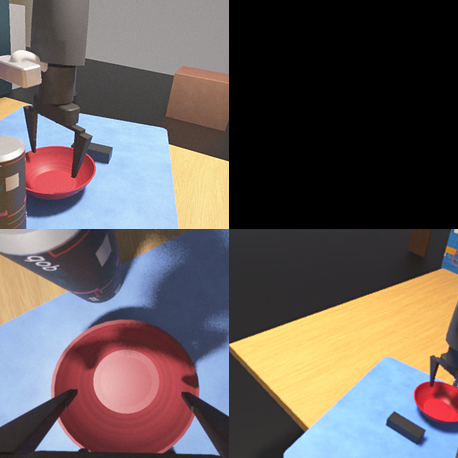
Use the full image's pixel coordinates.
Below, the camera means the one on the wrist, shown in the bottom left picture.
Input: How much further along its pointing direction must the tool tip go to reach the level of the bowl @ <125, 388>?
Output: Approx. 3.8cm.
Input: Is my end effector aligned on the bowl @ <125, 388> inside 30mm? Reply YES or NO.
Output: YES
